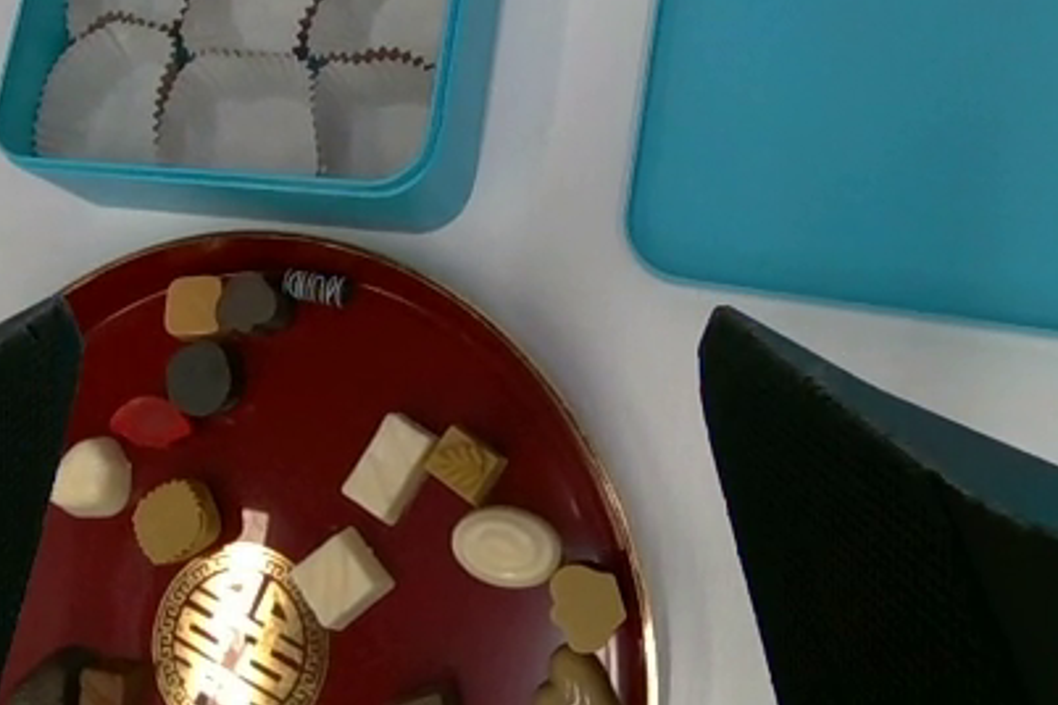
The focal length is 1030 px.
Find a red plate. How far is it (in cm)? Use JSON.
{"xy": [409, 353], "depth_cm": 38.5}
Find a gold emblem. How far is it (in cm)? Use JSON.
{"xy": [238, 643], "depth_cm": 37.4}
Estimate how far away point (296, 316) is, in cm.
40.1
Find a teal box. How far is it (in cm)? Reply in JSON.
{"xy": [427, 195], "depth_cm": 36.5}
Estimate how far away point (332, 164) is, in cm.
40.1
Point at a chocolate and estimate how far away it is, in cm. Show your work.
Pixel: (203, 369)
Edge pixels: (203, 343), (203, 416)
Apparent span = 416 − 343 = 73 px
Real span ≈ 2.8 cm
Distance from the camera = focal length × real span ÷ apparent span = 1030 × 2.8 ÷ 73 = 39.5 cm
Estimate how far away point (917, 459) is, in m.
0.09
